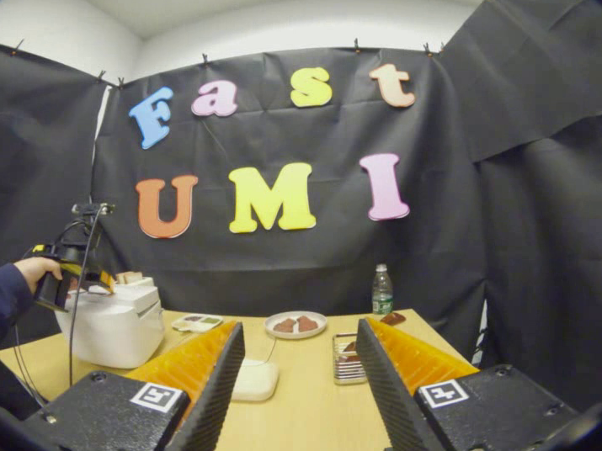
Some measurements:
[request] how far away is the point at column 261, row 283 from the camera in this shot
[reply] About 107.0 centimeters from the camera.
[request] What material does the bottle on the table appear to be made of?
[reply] The bottle appears to be made of clear plastic.
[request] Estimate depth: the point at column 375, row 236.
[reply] 105.3 centimeters, roughly.
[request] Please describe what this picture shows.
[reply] The picture shows a gripper with orange fingers facing a light-coloured table that holds a plate, a bottle and other items, in front of a black backdrop with colourful letters, while a person's hand holds a device at the left.
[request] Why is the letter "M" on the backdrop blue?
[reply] The letter "M" is yellow, not blue.
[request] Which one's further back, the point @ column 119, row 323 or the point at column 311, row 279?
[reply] The point at column 311, row 279 is deeper.
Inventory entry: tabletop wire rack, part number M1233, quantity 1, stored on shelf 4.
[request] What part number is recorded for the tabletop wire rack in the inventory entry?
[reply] The recorded part number is M1233.
